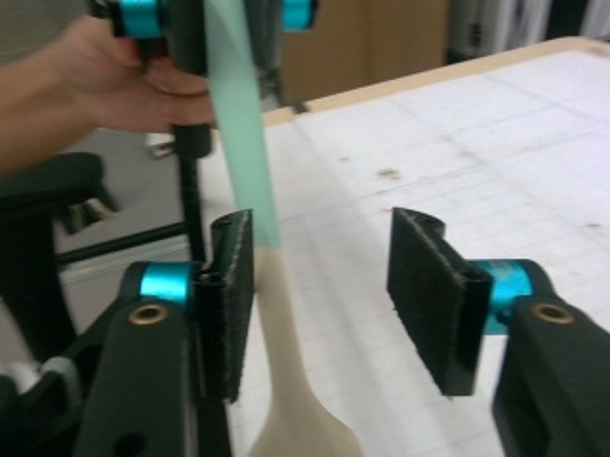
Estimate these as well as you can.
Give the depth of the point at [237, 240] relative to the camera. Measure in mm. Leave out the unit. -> 86
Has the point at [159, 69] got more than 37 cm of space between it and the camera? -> No.
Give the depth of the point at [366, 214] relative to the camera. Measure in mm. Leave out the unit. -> 336
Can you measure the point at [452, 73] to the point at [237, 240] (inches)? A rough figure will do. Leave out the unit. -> 24
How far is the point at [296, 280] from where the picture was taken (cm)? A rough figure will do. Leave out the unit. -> 29
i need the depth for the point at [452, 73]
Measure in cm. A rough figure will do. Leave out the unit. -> 60
